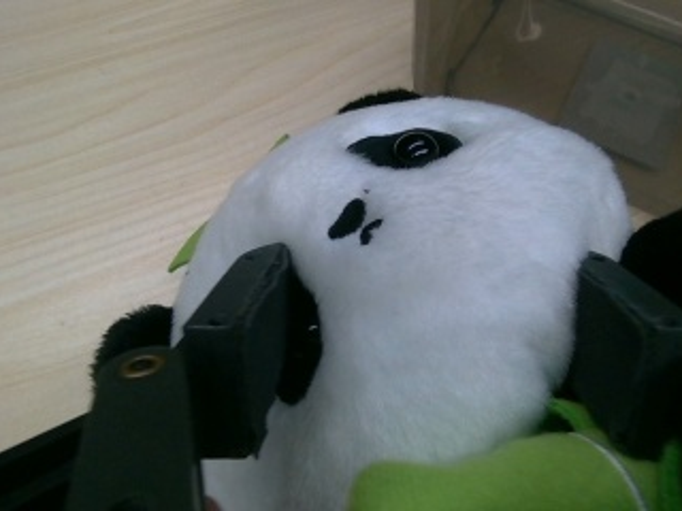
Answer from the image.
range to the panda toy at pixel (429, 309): 7.9 centimetres
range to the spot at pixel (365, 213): 9.1 centimetres
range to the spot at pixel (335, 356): 8.4 centimetres
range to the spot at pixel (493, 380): 7.5 centimetres
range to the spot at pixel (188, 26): 24.7 centimetres
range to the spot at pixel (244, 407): 7.1 centimetres
